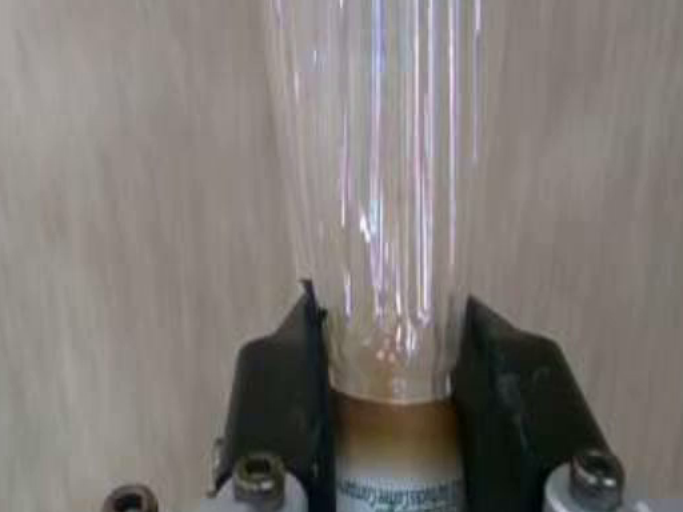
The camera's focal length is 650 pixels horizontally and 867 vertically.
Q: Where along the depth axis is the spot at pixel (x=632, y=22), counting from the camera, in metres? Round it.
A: 0.28
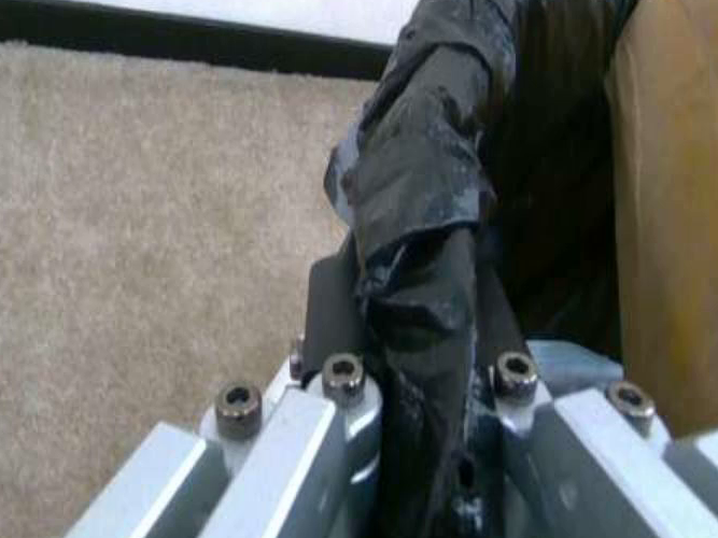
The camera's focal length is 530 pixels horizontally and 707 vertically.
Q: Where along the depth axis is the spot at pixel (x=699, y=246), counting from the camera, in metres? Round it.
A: 0.13
